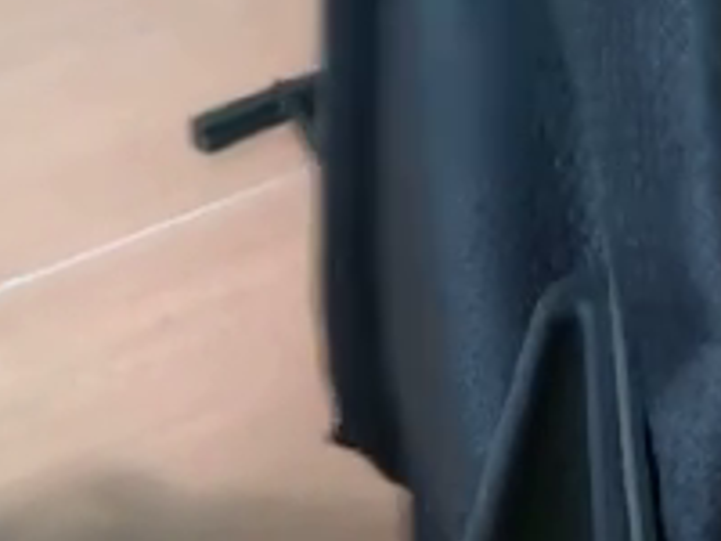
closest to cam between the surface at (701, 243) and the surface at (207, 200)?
The surface at (701, 243).
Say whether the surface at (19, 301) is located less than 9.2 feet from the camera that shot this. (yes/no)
Yes.
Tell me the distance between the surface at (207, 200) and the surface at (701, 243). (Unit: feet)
Around 4 feet.
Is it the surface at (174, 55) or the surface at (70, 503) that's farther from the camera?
The surface at (174, 55).
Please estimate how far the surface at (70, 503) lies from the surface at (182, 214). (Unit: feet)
Around 1 foot.
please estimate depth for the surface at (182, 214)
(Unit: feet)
Around 5 feet.
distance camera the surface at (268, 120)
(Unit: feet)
Around 5 feet.
